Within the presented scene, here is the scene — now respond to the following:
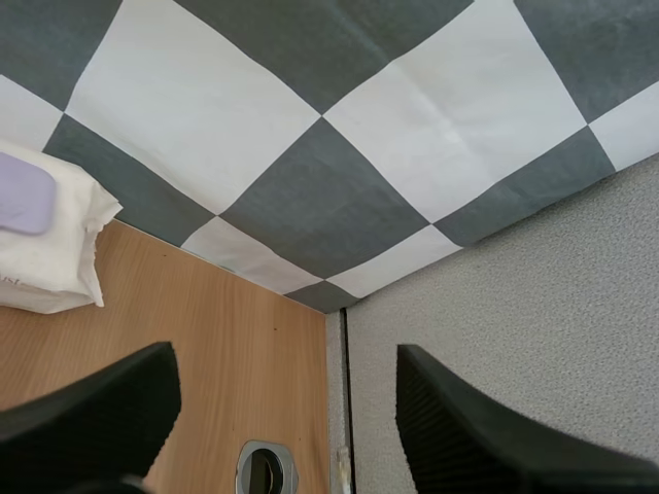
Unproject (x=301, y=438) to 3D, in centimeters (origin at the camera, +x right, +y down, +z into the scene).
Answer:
(-3.7, 22.8, 48.0)

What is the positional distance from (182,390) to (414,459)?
1.199 ft

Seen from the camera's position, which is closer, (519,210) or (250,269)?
(519,210)

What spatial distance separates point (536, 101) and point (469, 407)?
315 millimetres

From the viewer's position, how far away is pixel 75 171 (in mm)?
342

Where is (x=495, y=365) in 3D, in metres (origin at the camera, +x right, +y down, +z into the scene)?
(0.164, 0.115, 0.398)

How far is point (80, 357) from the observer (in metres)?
0.342

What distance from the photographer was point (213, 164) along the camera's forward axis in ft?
1.232

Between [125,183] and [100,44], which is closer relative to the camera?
[100,44]

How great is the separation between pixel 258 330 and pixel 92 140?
0.278 meters

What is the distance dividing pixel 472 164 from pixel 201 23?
25.0 centimetres

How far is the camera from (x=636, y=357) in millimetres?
318

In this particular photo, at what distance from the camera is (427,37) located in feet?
0.910

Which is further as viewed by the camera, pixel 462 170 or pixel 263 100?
pixel 462 170

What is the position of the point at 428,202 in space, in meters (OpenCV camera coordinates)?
(0.097, -0.049, 0.399)

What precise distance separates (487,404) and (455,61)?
28.0 centimetres

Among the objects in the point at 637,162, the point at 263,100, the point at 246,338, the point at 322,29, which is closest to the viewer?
the point at 322,29

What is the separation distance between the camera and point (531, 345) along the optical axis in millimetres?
380

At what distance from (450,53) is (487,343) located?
0.281m

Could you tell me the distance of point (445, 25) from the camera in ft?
0.887

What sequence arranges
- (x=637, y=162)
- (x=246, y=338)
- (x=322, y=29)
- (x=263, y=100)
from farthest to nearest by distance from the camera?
(x=246, y=338) → (x=637, y=162) → (x=263, y=100) → (x=322, y=29)

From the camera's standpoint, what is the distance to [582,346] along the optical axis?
34.9 centimetres

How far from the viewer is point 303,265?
486 mm
